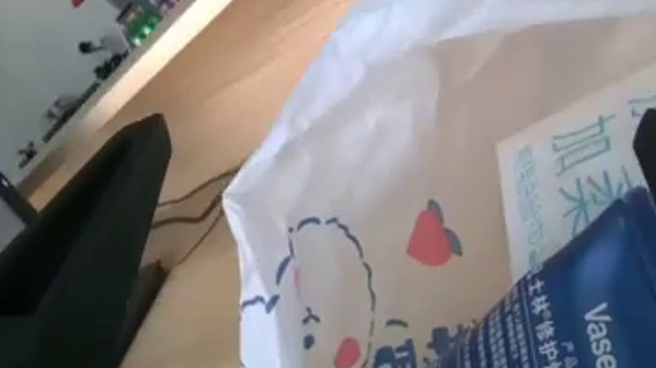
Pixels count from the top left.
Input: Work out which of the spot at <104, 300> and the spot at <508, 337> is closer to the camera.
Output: That would be the spot at <104, 300>.
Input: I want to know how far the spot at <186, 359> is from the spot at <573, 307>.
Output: Around 17.2 inches, point to point.
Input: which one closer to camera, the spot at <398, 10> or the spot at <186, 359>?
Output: Should be the spot at <398, 10>.
